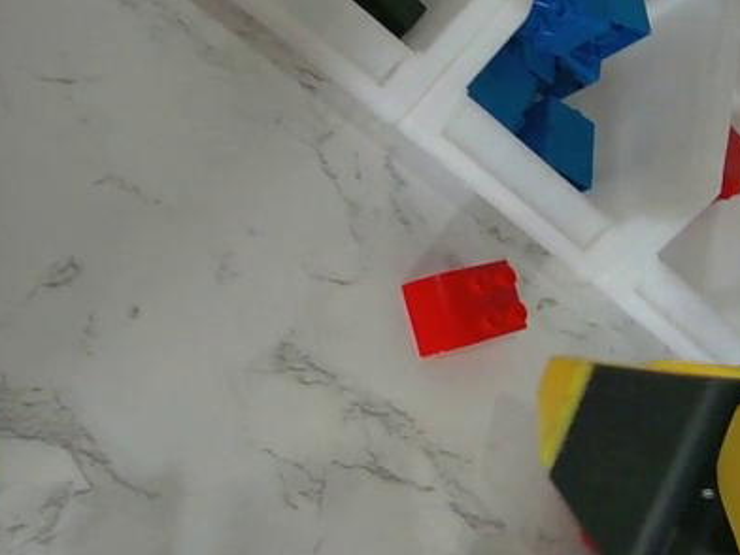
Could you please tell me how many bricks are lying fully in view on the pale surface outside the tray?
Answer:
There is one brick fully in view on the surface outside the tray.
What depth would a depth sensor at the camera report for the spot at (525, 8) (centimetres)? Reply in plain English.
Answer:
It's 28.4 cm away.
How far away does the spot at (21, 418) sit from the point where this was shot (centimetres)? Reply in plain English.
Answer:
22.6 cm from the camera.
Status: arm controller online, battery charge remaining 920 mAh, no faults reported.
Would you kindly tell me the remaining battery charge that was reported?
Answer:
The reported remaining battery charge is 920 mAh.
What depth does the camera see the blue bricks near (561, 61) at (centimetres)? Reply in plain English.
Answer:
That's 36.6 cm.
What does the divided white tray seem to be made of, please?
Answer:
The tray seems to be made of plastic.
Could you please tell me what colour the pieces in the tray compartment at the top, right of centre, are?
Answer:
They are blue.
